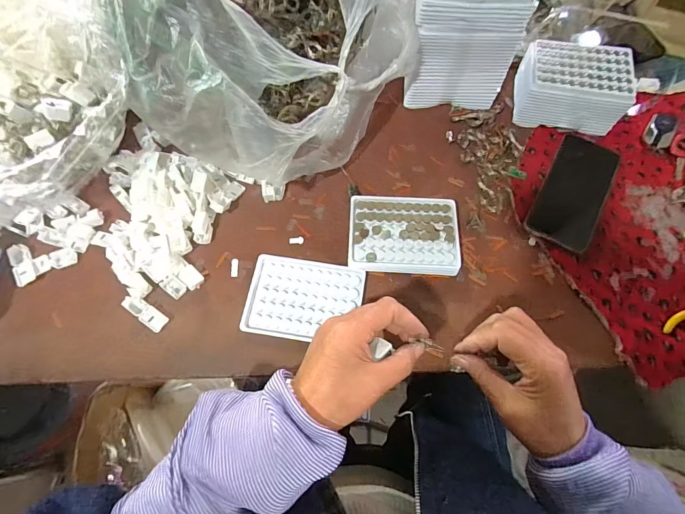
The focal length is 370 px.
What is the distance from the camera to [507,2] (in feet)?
1.41

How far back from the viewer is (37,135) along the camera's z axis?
1.442 feet

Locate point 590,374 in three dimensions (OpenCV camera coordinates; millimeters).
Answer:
(526, 249, 795)

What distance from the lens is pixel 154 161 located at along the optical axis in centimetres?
49.3

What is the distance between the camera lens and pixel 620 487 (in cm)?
27.6

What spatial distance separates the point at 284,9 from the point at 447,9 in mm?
200

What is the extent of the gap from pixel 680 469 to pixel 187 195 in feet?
4.79

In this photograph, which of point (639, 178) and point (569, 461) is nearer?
point (569, 461)

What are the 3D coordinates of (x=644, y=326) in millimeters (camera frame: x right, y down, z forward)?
(341, 79, 422)

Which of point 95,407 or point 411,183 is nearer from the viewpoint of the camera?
point 411,183

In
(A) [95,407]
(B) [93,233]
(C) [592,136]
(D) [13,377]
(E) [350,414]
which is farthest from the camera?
(A) [95,407]

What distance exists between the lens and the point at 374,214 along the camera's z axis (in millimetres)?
465

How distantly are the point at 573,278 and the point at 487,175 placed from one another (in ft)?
0.55

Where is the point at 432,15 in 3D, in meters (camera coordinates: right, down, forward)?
(0.108, -0.289, 0.448)

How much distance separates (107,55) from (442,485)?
22.44 inches

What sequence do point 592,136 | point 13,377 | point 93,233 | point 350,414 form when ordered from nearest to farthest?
point 350,414 < point 13,377 < point 93,233 < point 592,136

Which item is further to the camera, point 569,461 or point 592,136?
point 592,136

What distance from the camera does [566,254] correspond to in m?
0.46

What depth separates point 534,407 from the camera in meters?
0.30

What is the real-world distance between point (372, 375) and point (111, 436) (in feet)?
2.56

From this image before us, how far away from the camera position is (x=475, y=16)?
0.45 m

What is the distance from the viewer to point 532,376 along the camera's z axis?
297 millimetres

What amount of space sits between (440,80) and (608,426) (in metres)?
0.76
